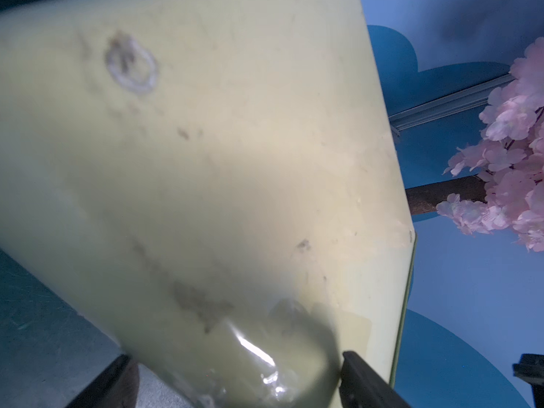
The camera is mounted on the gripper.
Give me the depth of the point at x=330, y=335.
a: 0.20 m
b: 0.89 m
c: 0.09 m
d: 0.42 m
c
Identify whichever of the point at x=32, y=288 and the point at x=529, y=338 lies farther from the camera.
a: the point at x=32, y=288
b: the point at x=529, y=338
b
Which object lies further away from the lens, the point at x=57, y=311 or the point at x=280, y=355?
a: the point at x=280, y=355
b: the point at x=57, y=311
b
